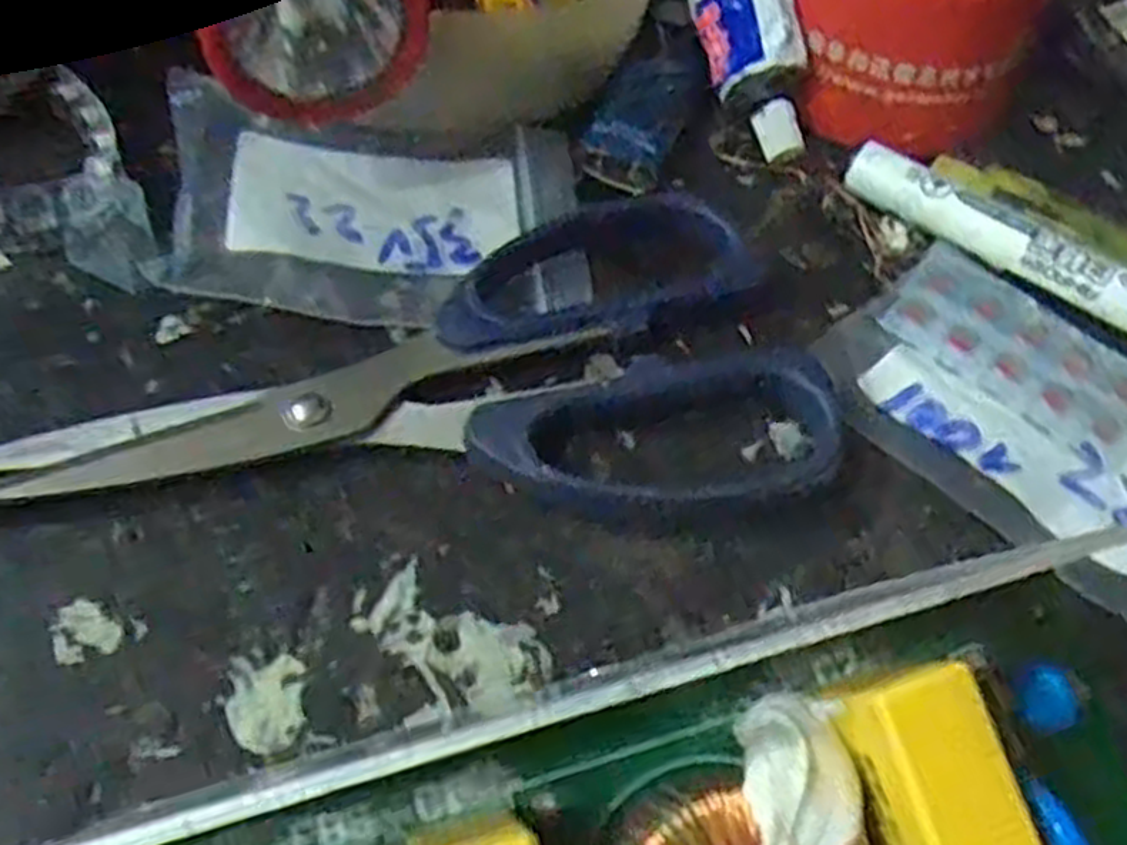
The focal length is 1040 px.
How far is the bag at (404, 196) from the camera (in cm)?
25.2
